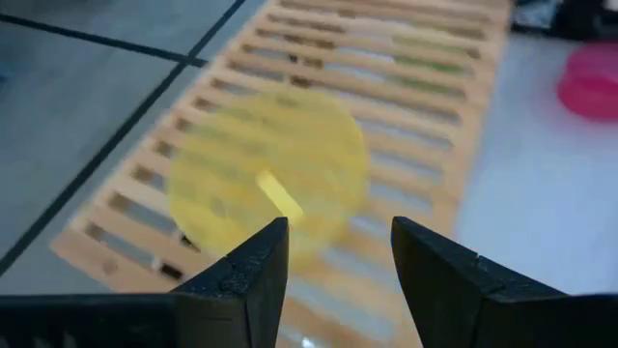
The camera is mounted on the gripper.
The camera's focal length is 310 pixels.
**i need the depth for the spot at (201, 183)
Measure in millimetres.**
234 mm.

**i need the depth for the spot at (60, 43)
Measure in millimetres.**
2469 mm.

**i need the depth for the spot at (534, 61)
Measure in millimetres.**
511 mm.

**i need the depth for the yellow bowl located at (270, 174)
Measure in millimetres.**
233 mm.

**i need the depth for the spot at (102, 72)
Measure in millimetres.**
2162 mm.

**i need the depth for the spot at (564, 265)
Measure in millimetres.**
339 mm.

